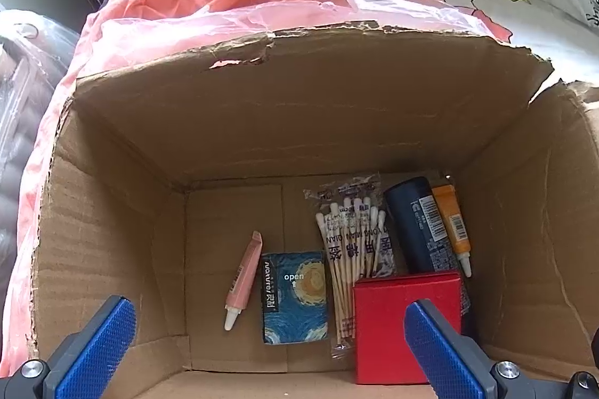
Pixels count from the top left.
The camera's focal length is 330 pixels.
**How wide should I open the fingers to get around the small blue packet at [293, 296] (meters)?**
Maybe 0.044 m.

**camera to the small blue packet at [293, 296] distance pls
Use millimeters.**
Somewhere near 214 mm.

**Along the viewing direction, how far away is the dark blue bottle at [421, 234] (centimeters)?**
Depth: 20.8 cm.

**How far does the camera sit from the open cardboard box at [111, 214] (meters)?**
Depth: 0.161 m.

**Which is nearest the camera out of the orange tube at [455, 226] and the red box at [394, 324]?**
the red box

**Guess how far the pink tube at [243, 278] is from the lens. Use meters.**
It's 0.227 m away.

